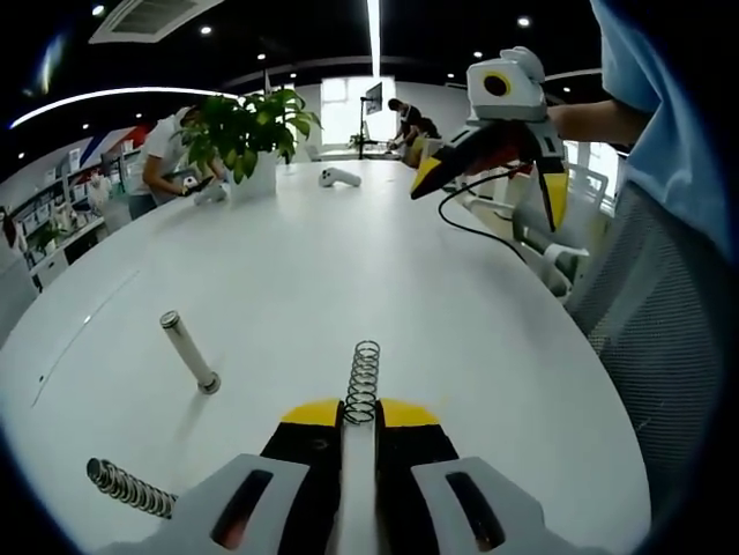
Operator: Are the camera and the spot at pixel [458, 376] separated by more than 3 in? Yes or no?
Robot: yes
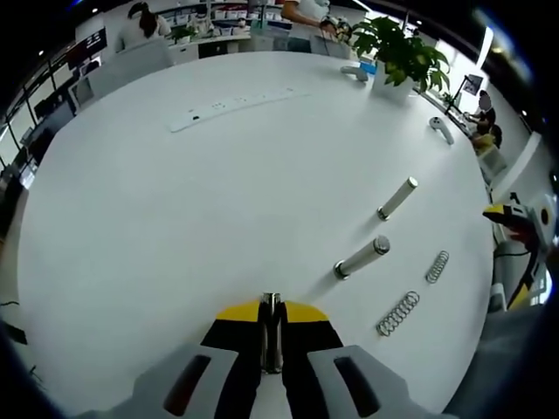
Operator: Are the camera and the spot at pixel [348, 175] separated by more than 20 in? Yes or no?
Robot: no
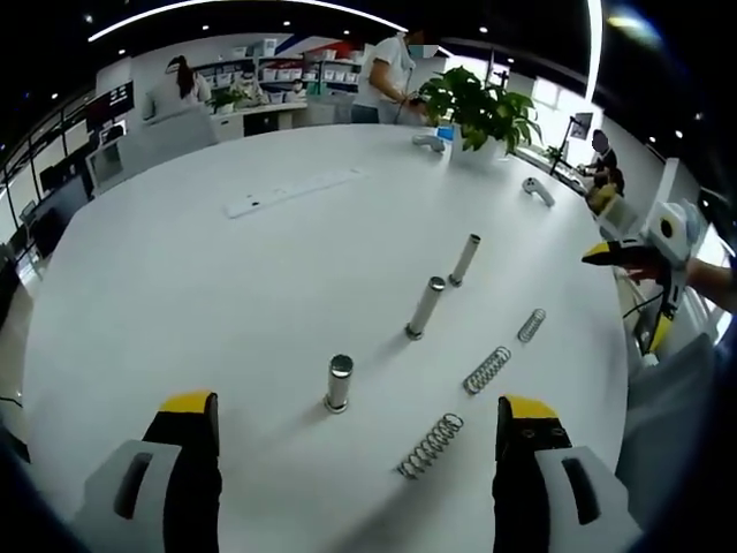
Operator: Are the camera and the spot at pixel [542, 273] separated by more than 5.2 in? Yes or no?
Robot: yes
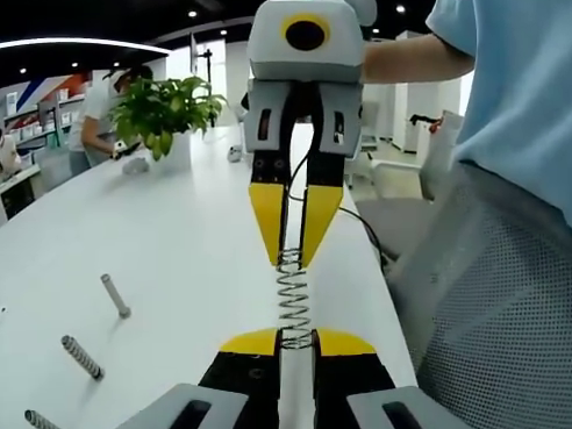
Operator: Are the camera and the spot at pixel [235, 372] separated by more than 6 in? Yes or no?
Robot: no
